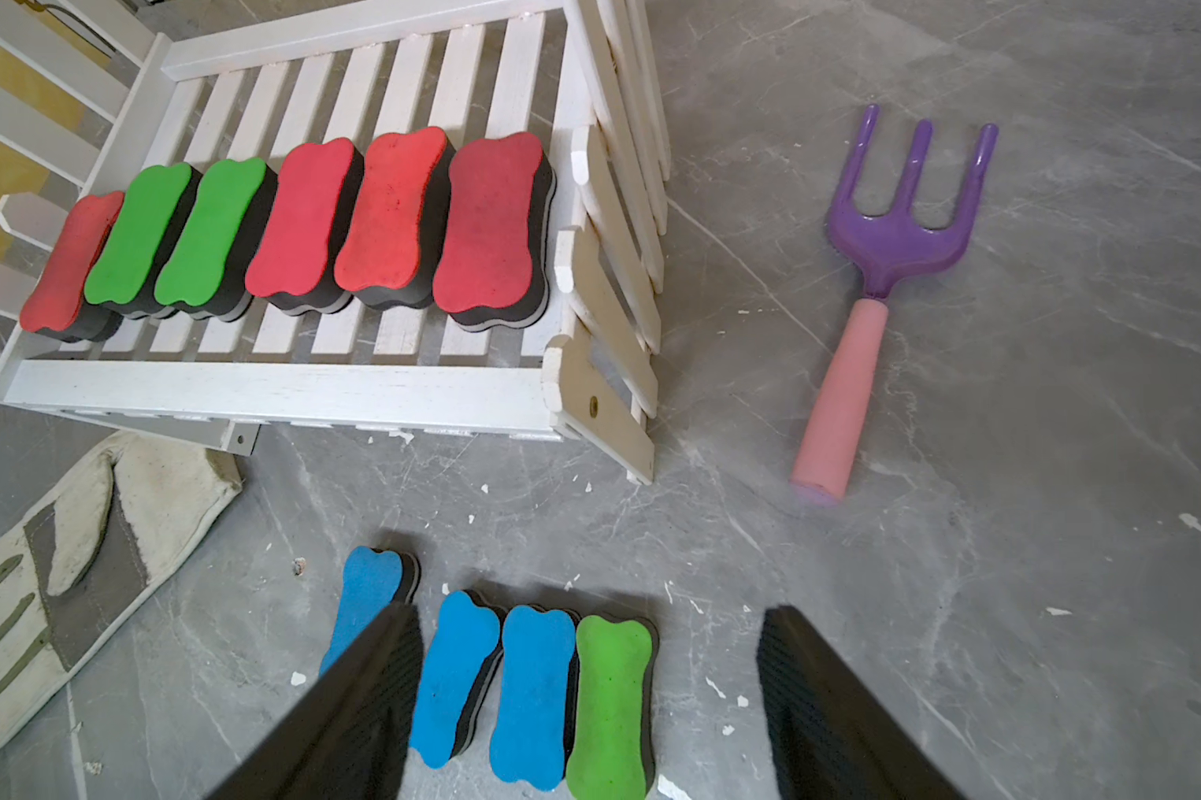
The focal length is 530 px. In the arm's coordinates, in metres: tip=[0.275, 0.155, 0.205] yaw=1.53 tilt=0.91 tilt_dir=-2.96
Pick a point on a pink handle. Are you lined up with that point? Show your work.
Pink handle: at (828, 450)
Going straight down, the gripper lands at: (687, 601)
Offset right in the picture ≈ 0.074 m
Offset up in the picture ≈ 0.064 m
Picture right, in the arm's axes = (cos(yaw), sin(yaw)) = (cos(1.53), sin(1.53)) = (0.041, 0.999)
Picture up, in the arm's axes = (-sin(yaw), cos(yaw)) = (-0.999, 0.041)
Move = offset right × picture right + offset up × picture up = 0.074 × (0.041, 0.999) + 0.064 × (-0.999, 0.041) = (-0.061, 0.077) m
Target = tip + move = (0.275, 0.155) + (-0.061, 0.077) = (0.214, 0.232) m
Distance to move = √((-0.061)² + 0.077²) = 0.098 m
Lined up (within 0.02 m)? 0.098 ≥ 0.02, so no
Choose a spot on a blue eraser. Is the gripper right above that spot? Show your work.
Blue eraser: at (528, 758)
Going straight down, the gripper lands at: (687, 601)
Offset right in the picture ≈ -0.077 m
Offset up in the picture ≈ -0.063 m
Picture right, in the arm's axes = (cos(yaw), sin(yaw)) = (cos(1.53), sin(1.53)) = (0.041, 0.999)
Picture up, in the arm's axes = (-sin(yaw), cos(yaw)) = (-0.999, 0.041)
Move = offset right × picture right + offset up × picture up = -0.077 × (0.041, 0.999) + (-0.063) × (-0.999, 0.041) = (0.060, -0.080) m
Target = tip + move = (0.275, 0.155) + (0.060, -0.080) = (0.335, 0.075) m
Distance to move = √(0.060² + (-0.080)²) = 0.100 m
Lined up (within 0.02 m)? 0.100 ≥ 0.02, so no
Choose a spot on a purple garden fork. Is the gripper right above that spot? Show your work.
Purple garden fork: at (896, 250)
Going straight down, the gripper lands at: (687, 601)
Offset right in the picture ≈ 0.128 m
Offset up in the picture ≈ 0.168 m
Picture right, in the arm's axes = (cos(yaw), sin(yaw)) = (cos(1.53), sin(1.53)) = (0.041, 0.999)
Picture up, in the arm's axes = (-sin(yaw), cos(yaw)) = (-0.999, 0.041)
Move = offset right × picture right + offset up × picture up = 0.128 × (0.041, 0.999) + 0.168 × (-0.999, 0.041) = (-0.163, 0.135) m
Target = tip + move = (0.275, 0.155) + (-0.163, 0.135) = (0.112, 0.290) m
Distance to move = √((-0.163)² + 0.135²) = 0.212 m
Lined up (within 0.02 m)? 0.212 ≥ 0.02, so no
